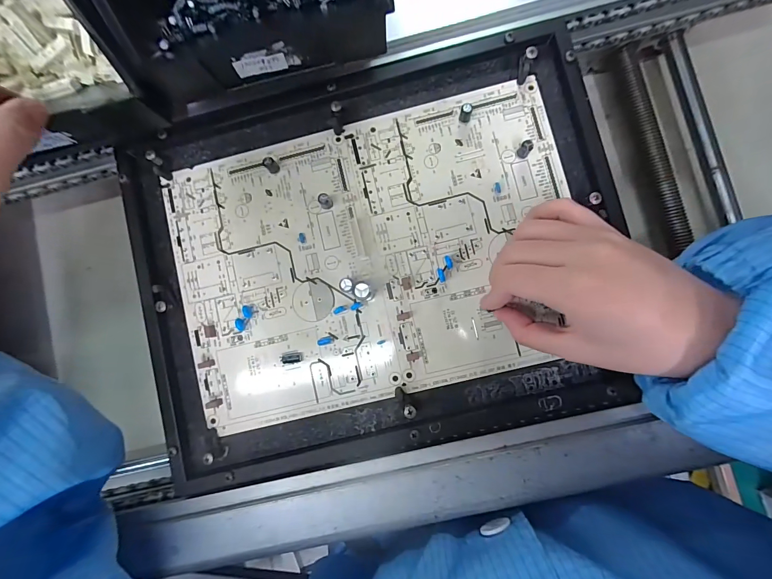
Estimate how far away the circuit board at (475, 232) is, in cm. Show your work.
Edges: (443, 98), (504, 369)
True span ≈ 19.5 cm
Span in the image = √((504 - 443)² + (369 - 98)²) = 278 px
Focal length ≈ 340 px
Distance = focal length · true span / span in the image = 340 · 19.5 / 278 = 23.8 cm
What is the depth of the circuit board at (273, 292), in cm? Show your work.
Edges: (247, 152), (310, 415)
True span ≈ 19.3 cm
Span in the image = √((310 - 247)² + (415 - 152)²) = 270 px
Distance = focal length · true span / span in the image = 340 · 19.3 / 270 = 24.3 cm
